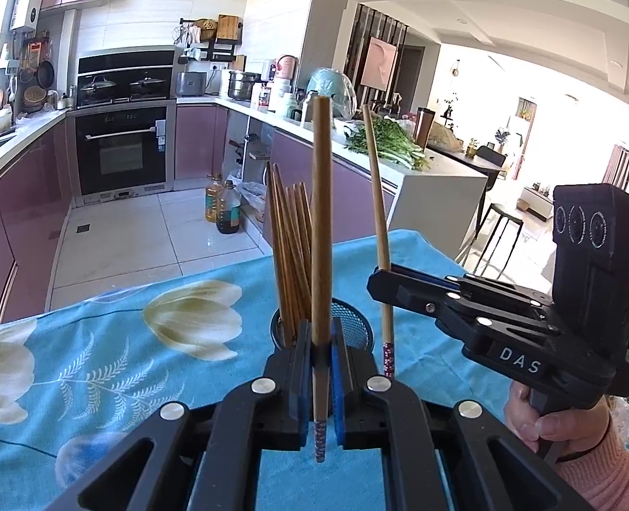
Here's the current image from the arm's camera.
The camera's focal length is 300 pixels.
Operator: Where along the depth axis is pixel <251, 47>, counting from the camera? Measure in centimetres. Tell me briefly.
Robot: From the viewpoint of this photo, pixel <251, 47> is 211 cm away.
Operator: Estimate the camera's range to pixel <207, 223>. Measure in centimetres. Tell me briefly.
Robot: From the viewpoint of this photo, pixel <207, 223> is 198 cm away.
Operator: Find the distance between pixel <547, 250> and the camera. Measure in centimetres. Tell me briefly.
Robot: From where the picture was taken, pixel <547, 250> is about 323 cm away.
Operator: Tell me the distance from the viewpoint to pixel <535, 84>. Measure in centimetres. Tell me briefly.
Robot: Pixel <535, 84> appears at a camera distance of 369 cm.
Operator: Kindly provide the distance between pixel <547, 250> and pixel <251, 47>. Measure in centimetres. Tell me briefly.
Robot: The Euclidean distance from pixel <547, 250> to pixel <251, 47> measures 439 cm.
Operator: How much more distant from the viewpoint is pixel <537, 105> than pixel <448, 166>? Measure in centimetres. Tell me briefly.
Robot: The distance from the camera to pixel <537, 105> exceeds that to pixel <448, 166> by 299 cm.
